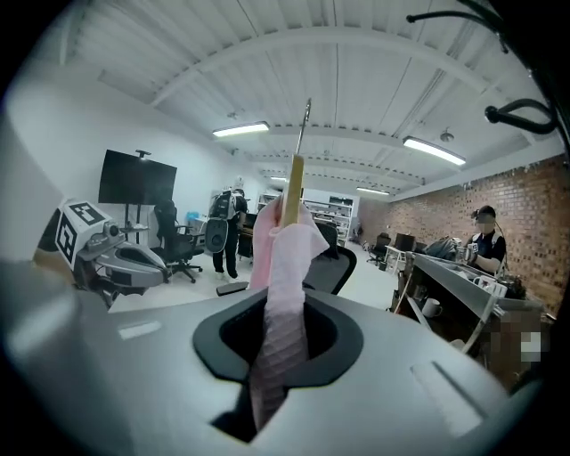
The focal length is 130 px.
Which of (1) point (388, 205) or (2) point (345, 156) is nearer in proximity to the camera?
(2) point (345, 156)

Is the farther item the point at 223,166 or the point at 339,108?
the point at 223,166

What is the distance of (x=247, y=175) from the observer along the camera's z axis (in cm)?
461.6

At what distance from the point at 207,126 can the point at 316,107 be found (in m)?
2.459

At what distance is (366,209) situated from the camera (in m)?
4.487

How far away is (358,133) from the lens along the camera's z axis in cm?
194.9

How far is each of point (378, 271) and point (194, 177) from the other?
5.577 metres

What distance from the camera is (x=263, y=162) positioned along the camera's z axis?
4.130 metres

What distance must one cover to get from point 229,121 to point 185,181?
5.338ft

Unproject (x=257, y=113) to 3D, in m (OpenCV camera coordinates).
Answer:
(-0.484, -2.008, 2.015)

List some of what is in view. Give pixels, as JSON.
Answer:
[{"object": "hanger", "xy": [292, 183]}]

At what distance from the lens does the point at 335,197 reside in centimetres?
455.3

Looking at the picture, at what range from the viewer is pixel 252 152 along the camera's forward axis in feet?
12.913

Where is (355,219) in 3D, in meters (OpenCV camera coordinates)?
(2.666, -0.169, 4.686)

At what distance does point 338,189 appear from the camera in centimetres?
445.8

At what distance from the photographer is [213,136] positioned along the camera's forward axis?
111.33 inches

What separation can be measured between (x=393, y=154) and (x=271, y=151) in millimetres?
3159

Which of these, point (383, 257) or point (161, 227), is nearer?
point (161, 227)
